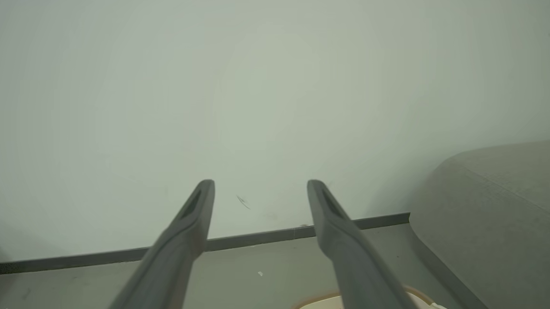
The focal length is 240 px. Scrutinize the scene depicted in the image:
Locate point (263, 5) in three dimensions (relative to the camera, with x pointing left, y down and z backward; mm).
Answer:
(21, -283, -452)

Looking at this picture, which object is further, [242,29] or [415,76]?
[415,76]

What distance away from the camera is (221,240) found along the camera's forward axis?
0.675m

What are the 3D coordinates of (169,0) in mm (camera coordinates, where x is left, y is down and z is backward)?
(190, -279, -422)

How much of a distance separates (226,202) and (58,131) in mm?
412

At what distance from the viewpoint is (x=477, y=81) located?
597 mm

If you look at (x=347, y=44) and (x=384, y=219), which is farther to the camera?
(x=384, y=219)

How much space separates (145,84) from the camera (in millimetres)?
471

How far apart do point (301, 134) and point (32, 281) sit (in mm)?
843

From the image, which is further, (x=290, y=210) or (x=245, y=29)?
(x=290, y=210)

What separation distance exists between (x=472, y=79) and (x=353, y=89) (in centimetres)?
32.2

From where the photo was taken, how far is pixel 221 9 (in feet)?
1.452

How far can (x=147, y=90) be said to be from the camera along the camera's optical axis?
0.477m

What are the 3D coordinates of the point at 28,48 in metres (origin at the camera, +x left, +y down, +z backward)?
(0.463, -0.203, -0.406)

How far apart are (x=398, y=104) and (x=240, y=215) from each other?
1.656 feet

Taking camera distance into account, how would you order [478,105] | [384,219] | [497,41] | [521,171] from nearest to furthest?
[521,171]
[497,41]
[478,105]
[384,219]

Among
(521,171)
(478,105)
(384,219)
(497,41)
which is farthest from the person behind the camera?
(384,219)

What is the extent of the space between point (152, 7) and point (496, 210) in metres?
0.726

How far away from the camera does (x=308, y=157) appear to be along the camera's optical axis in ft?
1.997

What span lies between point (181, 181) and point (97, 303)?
0.371 m

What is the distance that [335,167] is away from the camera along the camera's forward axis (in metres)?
0.636

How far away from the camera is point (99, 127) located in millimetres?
487

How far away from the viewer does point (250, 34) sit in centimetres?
47.0
